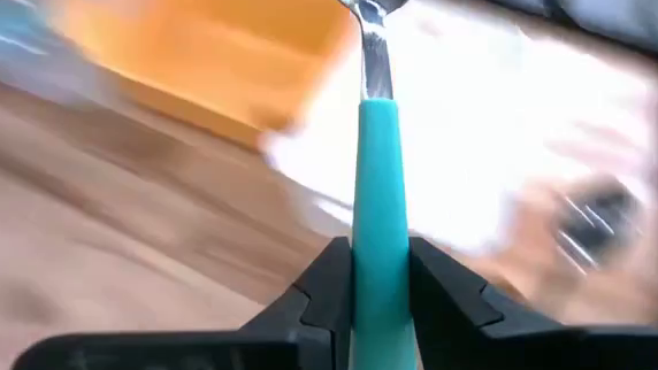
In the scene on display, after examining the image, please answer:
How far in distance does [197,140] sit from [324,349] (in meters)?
0.305

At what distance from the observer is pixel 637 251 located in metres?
0.286

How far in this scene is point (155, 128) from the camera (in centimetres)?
33.4

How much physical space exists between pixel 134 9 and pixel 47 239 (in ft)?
0.650

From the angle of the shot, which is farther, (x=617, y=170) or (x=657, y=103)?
(x=657, y=103)

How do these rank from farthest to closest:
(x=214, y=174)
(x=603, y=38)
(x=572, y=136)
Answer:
(x=603, y=38), (x=572, y=136), (x=214, y=174)

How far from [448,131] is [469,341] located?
11.84 inches

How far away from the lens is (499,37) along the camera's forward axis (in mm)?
409

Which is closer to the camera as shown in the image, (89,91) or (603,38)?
(89,91)

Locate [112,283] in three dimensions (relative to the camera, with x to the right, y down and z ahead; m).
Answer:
(-0.151, 0.069, 0.266)

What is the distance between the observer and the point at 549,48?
405 mm

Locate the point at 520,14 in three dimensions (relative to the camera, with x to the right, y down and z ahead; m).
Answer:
(0.224, -0.200, 0.423)

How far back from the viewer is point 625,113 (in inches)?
14.19

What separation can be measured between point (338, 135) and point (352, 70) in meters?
0.080

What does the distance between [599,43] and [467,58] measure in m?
0.167

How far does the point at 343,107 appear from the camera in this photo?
35.0 centimetres

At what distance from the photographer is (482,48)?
39.7cm

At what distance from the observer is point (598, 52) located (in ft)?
1.331

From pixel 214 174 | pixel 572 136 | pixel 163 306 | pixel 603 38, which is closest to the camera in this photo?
pixel 163 306

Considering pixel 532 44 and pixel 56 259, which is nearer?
pixel 56 259

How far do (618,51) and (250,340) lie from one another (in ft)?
1.739

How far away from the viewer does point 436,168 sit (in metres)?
0.318

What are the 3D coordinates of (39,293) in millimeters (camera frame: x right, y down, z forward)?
(-197, 74, 261)
